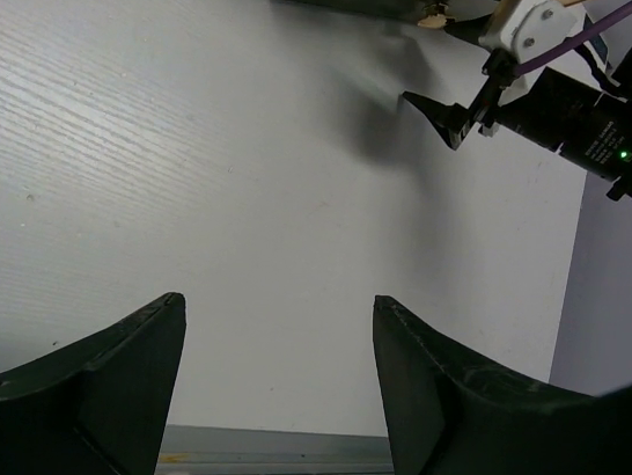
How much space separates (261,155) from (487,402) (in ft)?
1.102

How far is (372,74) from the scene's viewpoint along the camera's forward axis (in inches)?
17.96

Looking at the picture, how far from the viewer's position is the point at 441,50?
0.526 m

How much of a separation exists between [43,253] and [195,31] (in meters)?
0.192

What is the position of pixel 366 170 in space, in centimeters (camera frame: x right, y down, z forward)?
(5.0, -6.6, 45.7)

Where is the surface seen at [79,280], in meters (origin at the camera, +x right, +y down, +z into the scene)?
(-0.156, 0.029, 0.291)

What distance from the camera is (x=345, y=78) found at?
43.5 centimetres

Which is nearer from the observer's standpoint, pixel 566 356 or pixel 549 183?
pixel 549 183

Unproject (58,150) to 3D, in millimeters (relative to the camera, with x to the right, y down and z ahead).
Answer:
(-163, -56, 281)

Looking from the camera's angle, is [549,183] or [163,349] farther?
[549,183]

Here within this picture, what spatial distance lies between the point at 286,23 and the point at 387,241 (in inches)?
9.02

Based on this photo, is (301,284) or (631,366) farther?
(631,366)

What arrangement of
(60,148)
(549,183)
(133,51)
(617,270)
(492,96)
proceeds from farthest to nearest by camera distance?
(617,270) > (549,183) > (492,96) > (133,51) > (60,148)

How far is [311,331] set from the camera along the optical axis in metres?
0.420

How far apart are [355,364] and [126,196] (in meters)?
0.276

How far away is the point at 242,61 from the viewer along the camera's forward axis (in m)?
0.363

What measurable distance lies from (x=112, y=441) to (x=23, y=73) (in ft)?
0.873

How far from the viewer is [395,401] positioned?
115mm

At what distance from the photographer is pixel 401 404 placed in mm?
109

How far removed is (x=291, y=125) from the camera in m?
0.396

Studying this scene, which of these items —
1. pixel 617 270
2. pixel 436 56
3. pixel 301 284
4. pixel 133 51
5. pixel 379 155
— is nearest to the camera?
pixel 133 51

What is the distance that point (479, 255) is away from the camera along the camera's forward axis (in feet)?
1.947

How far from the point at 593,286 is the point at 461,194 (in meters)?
0.399
